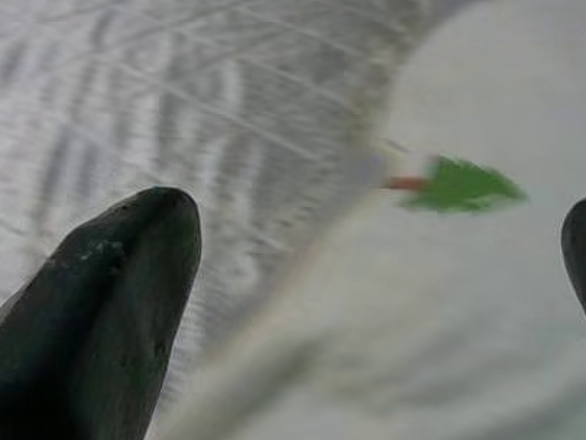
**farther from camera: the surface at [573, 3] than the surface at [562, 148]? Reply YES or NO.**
YES.

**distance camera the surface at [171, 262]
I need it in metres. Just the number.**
0.094

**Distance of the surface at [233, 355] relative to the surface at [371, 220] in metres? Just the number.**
0.082

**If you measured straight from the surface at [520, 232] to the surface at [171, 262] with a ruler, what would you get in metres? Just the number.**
0.176

